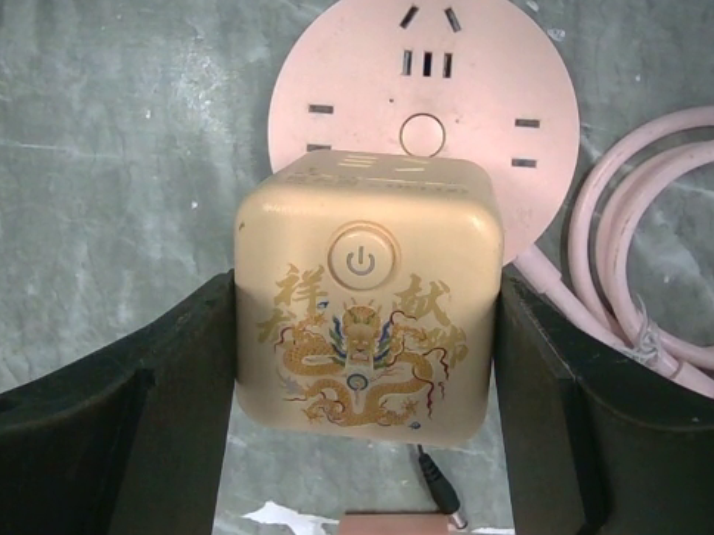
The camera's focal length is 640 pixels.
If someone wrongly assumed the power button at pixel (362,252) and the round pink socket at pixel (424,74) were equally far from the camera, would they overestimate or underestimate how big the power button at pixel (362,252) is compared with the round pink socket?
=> overestimate
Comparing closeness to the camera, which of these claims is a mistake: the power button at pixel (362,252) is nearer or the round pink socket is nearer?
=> the round pink socket is nearer
